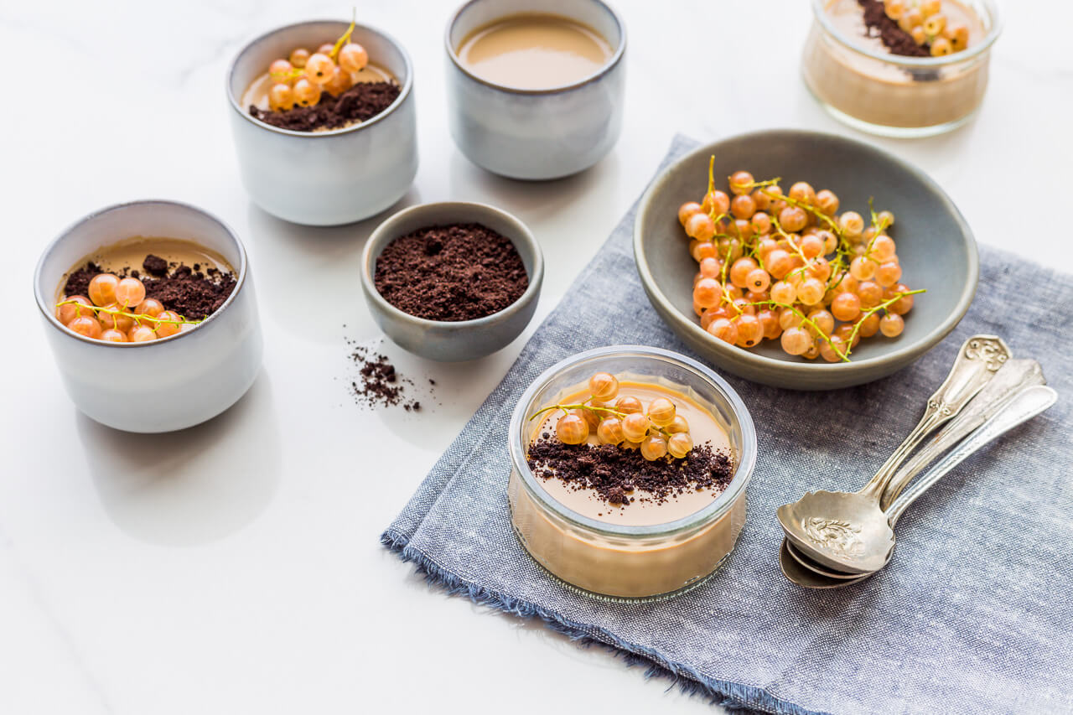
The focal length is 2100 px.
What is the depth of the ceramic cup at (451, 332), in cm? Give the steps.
Edge pixels: (361, 281), (542, 281)
Real size ≈ 7.3 cm
Size in pixels = 542 - 361 = 181 px
Distance = focal length × real size / size in pixels = 2100 × 7.3 / 181 = 84.7 cm
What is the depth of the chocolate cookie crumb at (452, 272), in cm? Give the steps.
Edge pixels: (374, 281), (524, 266)
Real size ≈ 6.1 cm
Size in pixels = √((524 - 374)² + (281 - 266)²) = 151 px
Distance = focal length × real size / size in pixels = 2100 × 6.1 / 151 = 84.8 cm
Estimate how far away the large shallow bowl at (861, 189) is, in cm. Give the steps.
Edge pixels: (634, 258), (979, 258)
Real size ≈ 14.4 cm
Size in pixels = 979 - 634 = 345 px
Distance = focal length × real size / size in pixels = 2100 × 14.4 / 345 = 87.7 cm
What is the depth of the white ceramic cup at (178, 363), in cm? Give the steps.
Edge pixels: (146, 200), (146, 433)
Real size ≈ 9.0 cm
Size in pixels = 433 - 200 = 233 px
Distance = focal length × real size / size in pixels = 2100 × 9.0 / 233 = 81.1 cm
